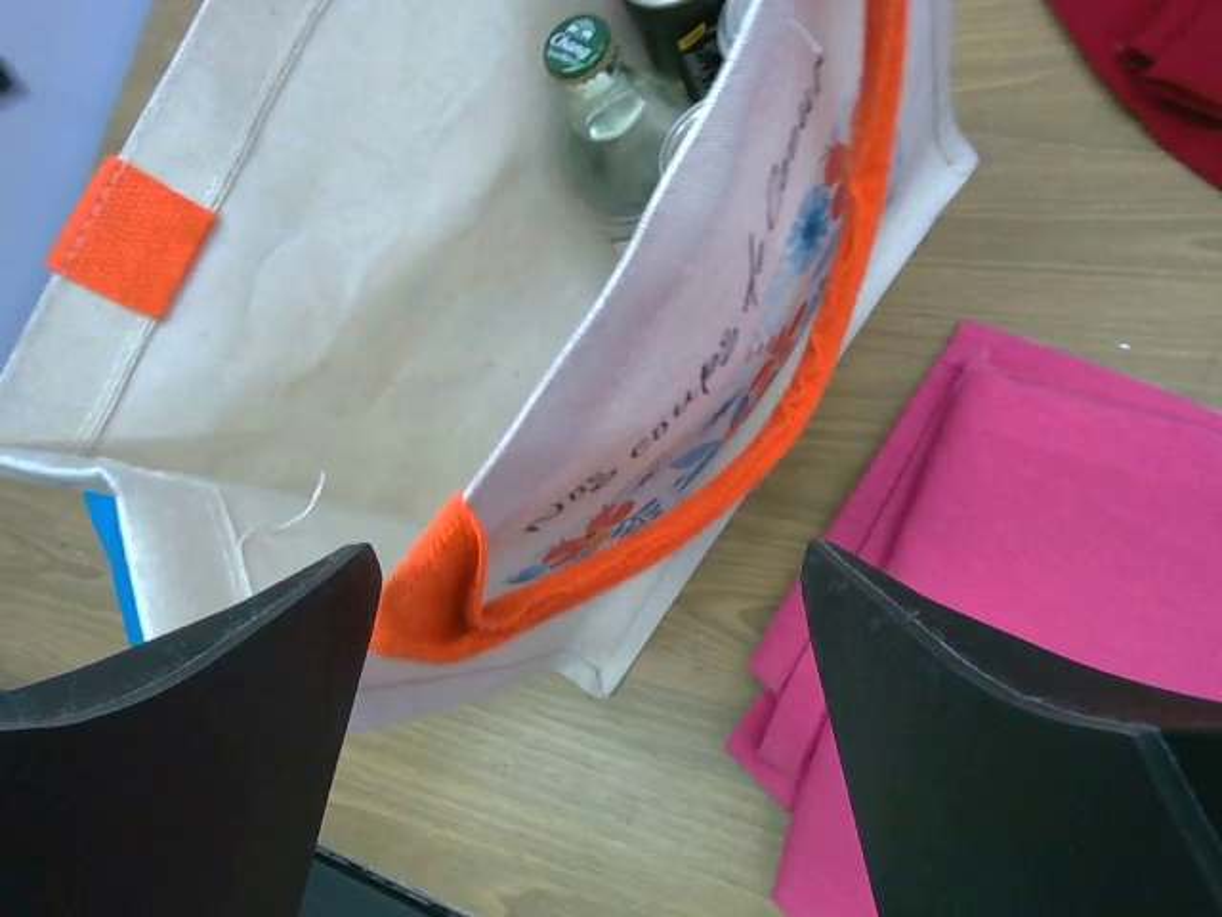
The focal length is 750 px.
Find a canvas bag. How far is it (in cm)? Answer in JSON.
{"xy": [396, 333], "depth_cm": 32.5}
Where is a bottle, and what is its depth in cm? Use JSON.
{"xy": [625, 109], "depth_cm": 29.6}
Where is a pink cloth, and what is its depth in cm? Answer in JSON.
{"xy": [1033, 467], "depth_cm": 30.8}
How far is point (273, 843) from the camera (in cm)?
10.4
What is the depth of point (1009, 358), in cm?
35.2
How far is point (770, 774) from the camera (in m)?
0.329
